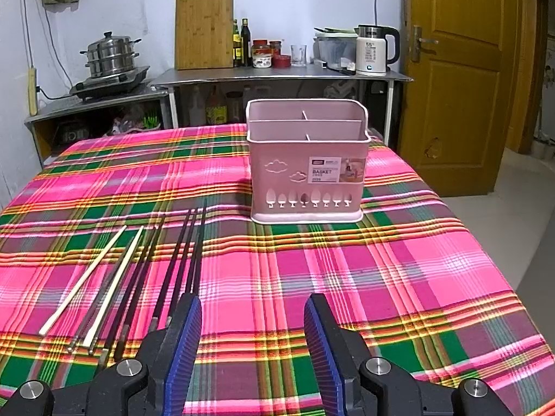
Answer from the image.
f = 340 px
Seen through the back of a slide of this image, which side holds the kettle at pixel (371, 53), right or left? left
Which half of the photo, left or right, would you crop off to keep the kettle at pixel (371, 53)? left
